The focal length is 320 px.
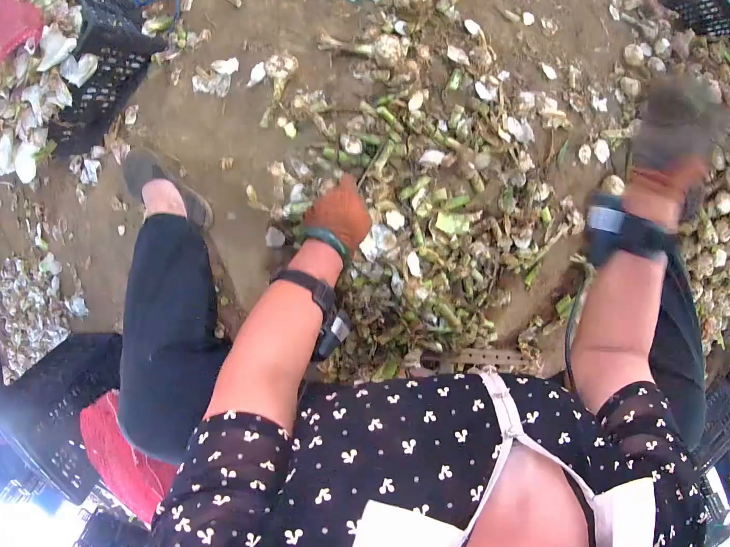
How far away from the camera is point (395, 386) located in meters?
0.232

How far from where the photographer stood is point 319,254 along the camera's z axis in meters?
0.377

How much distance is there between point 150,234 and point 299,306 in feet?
0.920

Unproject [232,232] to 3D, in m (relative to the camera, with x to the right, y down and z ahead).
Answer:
(-0.240, -0.074, 0.546)

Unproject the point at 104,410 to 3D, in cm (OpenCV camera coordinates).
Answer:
(-41.8, 22.9, 35.6)

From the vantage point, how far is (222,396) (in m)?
0.229

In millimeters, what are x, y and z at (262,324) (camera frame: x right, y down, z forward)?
(-89, 46, 269)

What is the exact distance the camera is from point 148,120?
460mm

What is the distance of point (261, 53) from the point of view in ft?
1.321

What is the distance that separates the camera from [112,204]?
1.711 feet

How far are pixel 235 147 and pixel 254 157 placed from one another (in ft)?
0.140

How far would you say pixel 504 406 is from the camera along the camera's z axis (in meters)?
0.197

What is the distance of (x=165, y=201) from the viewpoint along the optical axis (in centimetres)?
43.4

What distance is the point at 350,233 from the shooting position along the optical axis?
40.4 cm

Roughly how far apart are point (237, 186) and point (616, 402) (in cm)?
57.8

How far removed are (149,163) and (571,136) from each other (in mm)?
761
